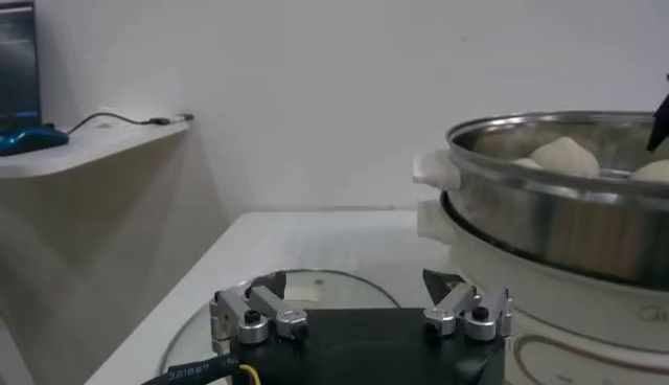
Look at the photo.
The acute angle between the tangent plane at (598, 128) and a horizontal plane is 69 deg.
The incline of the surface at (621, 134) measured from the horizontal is 70 deg.
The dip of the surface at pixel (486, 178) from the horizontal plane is 85 deg.
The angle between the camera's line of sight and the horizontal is 21 deg.
